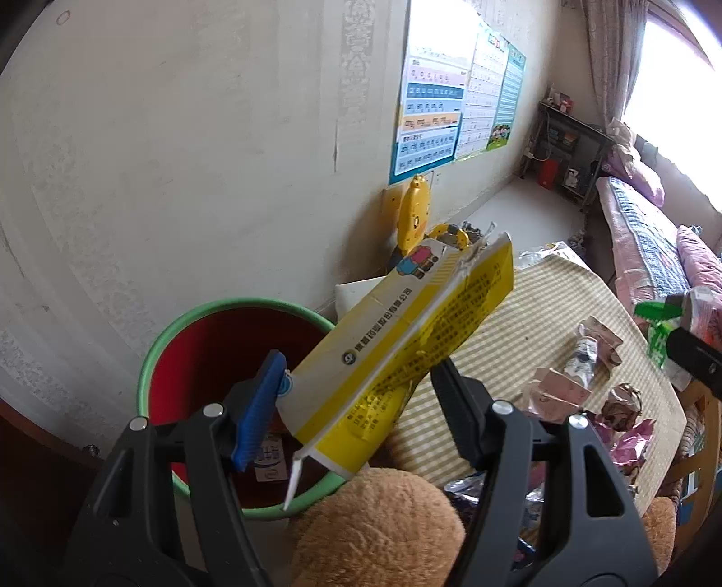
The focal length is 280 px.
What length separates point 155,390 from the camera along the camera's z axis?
230mm

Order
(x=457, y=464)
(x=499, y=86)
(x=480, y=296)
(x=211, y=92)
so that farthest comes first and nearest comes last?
(x=499, y=86)
(x=211, y=92)
(x=457, y=464)
(x=480, y=296)

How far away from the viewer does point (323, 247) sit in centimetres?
66.0

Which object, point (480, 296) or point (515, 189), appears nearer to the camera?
point (480, 296)

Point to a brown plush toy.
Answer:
(379, 528)

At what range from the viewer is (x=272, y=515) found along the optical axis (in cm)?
15.4

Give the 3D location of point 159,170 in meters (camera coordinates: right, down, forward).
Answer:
(-0.270, -0.153, 0.281)

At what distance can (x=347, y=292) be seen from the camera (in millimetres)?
371

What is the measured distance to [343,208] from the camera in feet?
2.089

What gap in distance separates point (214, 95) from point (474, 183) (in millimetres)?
1281

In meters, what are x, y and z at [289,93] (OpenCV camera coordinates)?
(-0.113, -0.305, 0.359)

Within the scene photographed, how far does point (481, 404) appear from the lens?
7.7cm

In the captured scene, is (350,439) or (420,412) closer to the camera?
(350,439)

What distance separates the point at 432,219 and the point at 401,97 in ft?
1.951

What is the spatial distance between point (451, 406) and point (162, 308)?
486 mm

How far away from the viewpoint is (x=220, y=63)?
249mm

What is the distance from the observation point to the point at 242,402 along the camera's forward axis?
0.080 m

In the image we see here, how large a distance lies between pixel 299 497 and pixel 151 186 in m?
0.400
